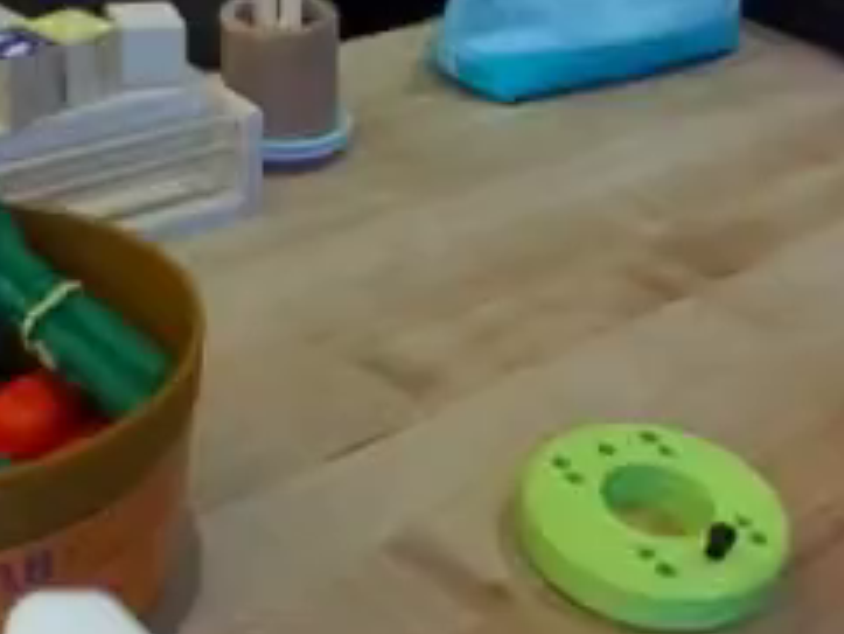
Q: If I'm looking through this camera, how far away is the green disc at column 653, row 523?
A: 43.6 cm
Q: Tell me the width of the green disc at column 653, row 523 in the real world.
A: 8.6 cm
